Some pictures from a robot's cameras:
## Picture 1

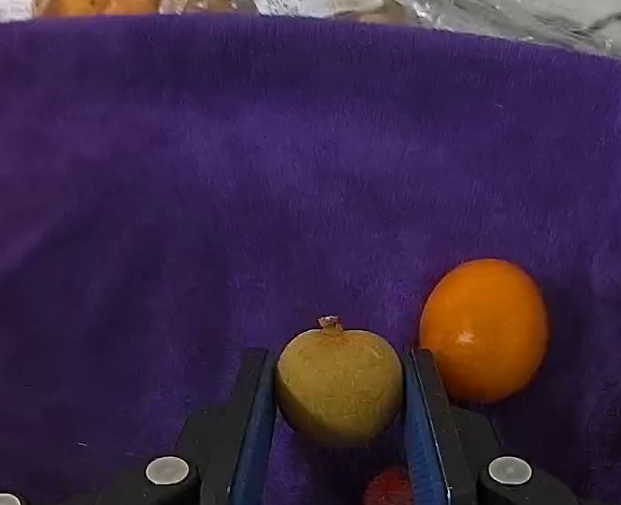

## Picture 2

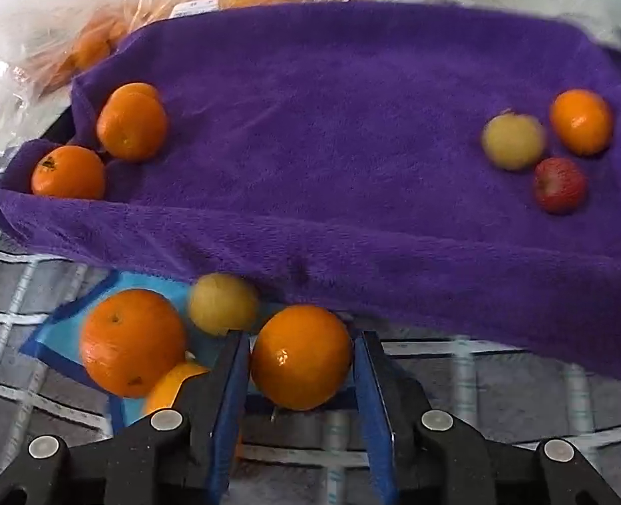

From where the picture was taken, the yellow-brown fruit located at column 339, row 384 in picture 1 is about 4.2 inches away.
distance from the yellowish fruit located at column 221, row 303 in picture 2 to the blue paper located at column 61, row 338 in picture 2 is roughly 3.3 inches
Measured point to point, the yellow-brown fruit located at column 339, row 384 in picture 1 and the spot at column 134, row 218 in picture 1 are 4.2 inches apart.
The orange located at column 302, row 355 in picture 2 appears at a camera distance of 4.0 inches.
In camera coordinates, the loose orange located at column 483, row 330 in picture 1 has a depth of 4.6 inches.
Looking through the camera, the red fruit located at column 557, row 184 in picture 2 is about 5.7 inches away.
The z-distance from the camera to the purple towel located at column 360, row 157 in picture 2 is 7.5 inches.
